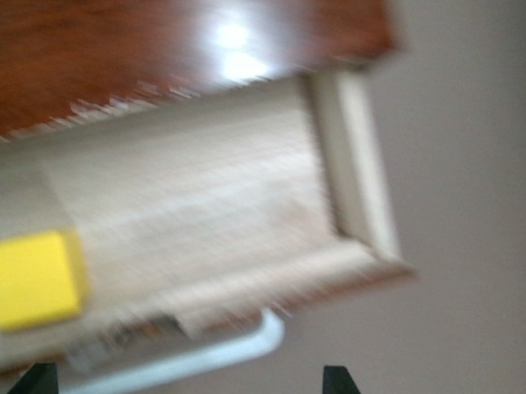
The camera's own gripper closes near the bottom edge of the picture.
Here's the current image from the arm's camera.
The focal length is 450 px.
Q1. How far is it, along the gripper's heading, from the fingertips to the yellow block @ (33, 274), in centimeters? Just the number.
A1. 10.2

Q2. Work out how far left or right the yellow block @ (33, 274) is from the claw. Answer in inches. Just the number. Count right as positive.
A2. -3.9

